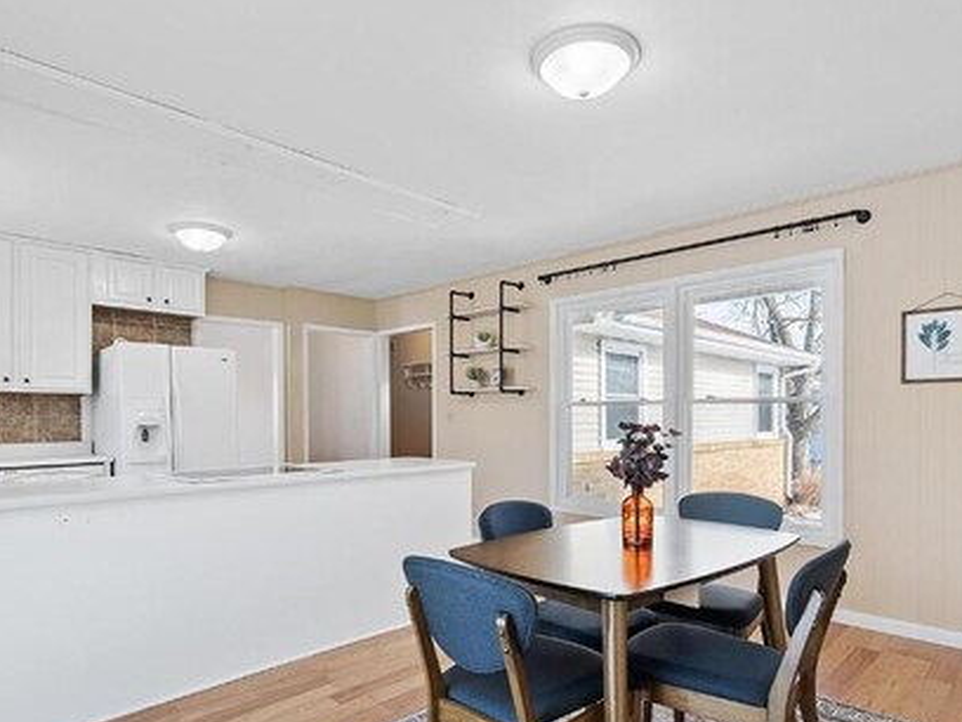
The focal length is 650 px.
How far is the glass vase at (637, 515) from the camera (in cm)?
218.4
